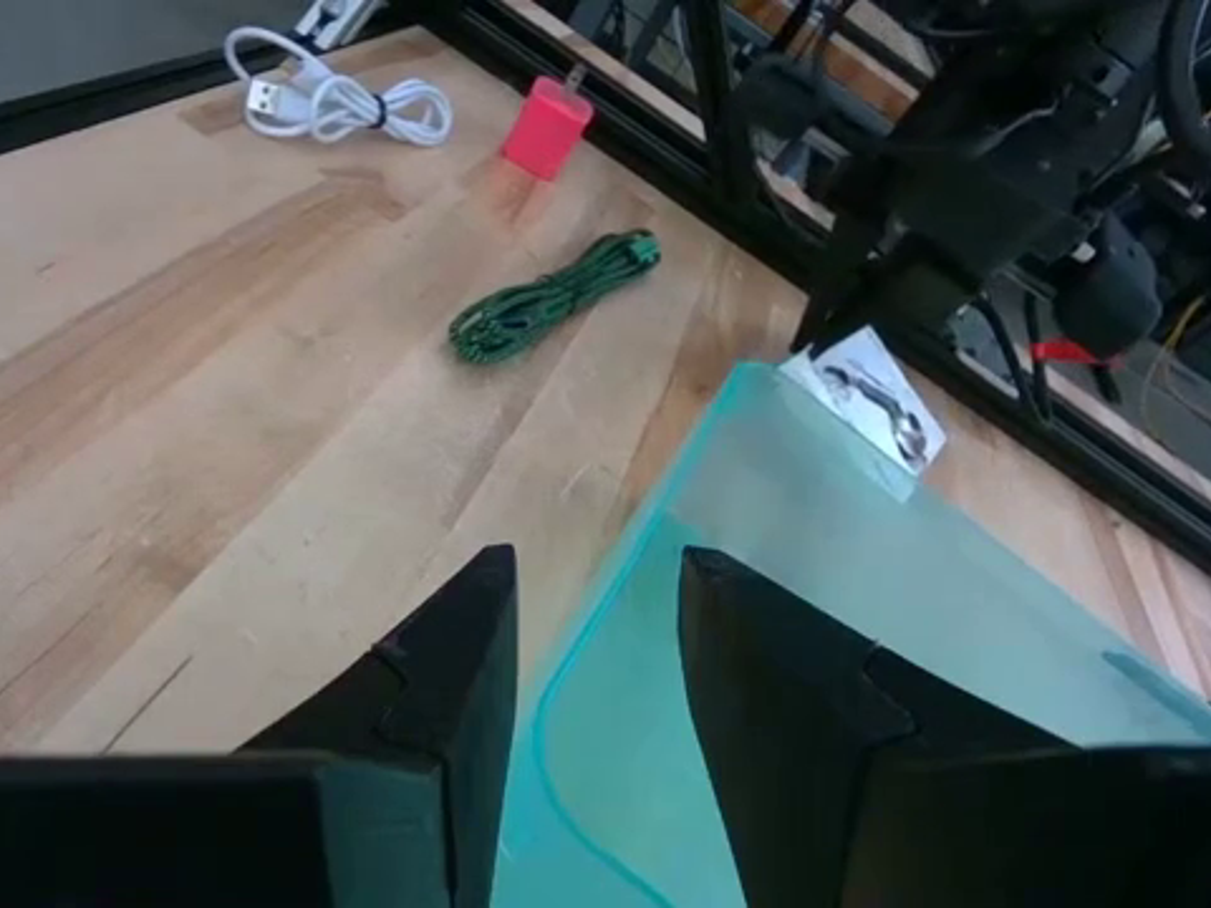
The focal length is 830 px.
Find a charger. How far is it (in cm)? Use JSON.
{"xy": [319, 104], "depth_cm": 34.4}
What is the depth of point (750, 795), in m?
0.08
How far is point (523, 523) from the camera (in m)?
0.27
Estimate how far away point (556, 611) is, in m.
0.25
